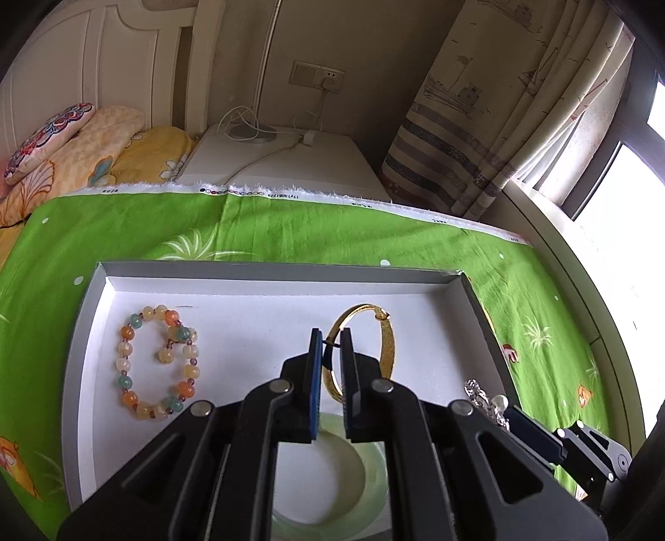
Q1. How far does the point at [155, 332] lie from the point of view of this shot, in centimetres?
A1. The point at [155, 332] sits about 13.3cm away.

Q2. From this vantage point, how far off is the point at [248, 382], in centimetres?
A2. Somewhere near 13.5cm.

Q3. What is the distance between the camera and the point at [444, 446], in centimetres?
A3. 6.1cm from the camera.

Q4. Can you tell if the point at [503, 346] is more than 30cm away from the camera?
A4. no

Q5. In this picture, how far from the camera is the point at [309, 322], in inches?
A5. Roughly 6.8in from the viewpoint.

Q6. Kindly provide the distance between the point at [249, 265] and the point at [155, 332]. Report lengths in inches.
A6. ~3.1in

